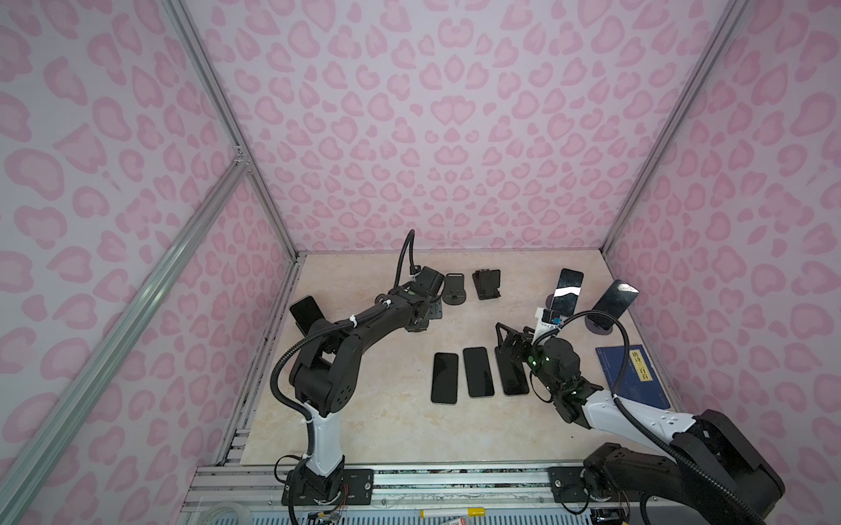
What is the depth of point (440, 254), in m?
1.225
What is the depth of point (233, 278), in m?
0.924
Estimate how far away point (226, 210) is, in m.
0.895
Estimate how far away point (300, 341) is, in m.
0.465
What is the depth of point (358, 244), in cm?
123.9
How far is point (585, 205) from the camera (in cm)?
112.2
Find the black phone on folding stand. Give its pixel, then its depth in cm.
(511, 369), 102.2 cm
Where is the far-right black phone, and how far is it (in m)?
(616, 300), 0.942 m
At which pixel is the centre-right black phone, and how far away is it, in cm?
(478, 369), 92.9 cm
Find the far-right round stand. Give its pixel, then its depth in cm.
(594, 327), 102.6 cm
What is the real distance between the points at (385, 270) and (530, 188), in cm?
56.8
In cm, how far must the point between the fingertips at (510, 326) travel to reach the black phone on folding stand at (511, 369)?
22.9
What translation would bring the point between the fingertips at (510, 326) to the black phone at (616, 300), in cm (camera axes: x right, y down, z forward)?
32.1, -6.3, 8.0
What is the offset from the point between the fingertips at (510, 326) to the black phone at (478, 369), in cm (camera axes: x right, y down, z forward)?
-7.5, 13.4, 6.6
